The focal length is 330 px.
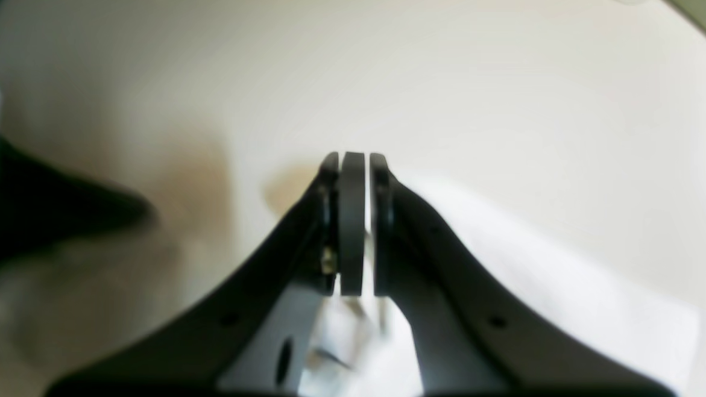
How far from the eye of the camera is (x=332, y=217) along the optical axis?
0.097 meters

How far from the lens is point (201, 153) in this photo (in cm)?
28.2

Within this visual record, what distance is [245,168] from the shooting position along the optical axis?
0.276 m

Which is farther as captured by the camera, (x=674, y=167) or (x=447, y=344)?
(x=674, y=167)

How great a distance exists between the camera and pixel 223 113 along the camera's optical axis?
300 mm

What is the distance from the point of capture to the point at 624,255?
0.242 meters

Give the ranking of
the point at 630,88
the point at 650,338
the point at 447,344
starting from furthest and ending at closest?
the point at 630,88, the point at 650,338, the point at 447,344

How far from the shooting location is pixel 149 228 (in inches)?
9.97

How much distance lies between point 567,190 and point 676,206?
0.089 m

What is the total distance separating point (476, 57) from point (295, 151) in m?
0.203

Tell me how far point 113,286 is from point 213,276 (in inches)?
2.73

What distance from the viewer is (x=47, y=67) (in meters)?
0.323

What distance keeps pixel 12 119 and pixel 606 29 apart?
0.577 m

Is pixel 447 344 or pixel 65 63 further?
pixel 65 63

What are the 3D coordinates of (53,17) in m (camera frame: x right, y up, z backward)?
(-0.314, 0.190, -0.352)

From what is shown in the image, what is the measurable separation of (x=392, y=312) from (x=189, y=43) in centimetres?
32.4

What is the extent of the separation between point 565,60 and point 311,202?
1.142ft

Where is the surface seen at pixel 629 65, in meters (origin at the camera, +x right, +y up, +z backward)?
(0.274, 0.132, -0.319)

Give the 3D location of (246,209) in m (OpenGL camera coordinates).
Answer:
(-0.083, -0.009, -0.260)

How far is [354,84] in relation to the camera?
1.029ft

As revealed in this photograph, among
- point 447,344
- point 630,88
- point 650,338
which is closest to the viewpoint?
point 447,344

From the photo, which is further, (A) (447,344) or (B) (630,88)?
(B) (630,88)

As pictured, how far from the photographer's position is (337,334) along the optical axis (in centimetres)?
21.4
